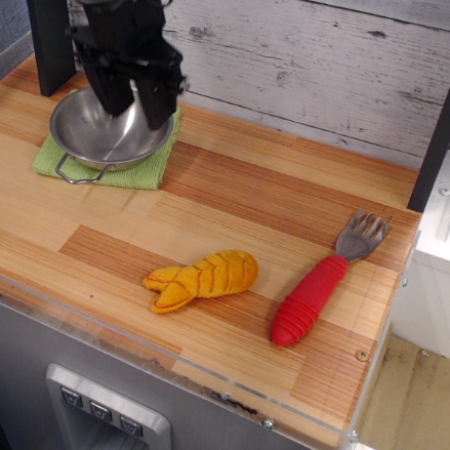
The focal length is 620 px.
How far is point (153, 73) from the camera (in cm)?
42.2
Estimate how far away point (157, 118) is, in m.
0.445
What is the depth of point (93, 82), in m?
0.461
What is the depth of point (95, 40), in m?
0.426
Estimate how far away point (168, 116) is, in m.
0.463
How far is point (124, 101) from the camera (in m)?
0.487
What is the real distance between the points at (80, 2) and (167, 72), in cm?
7.5
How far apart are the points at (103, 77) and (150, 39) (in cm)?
5.2
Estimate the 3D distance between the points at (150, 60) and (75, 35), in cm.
7.2
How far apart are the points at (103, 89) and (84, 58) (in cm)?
2.6
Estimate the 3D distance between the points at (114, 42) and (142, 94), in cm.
4.0
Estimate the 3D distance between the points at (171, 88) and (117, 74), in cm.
5.1
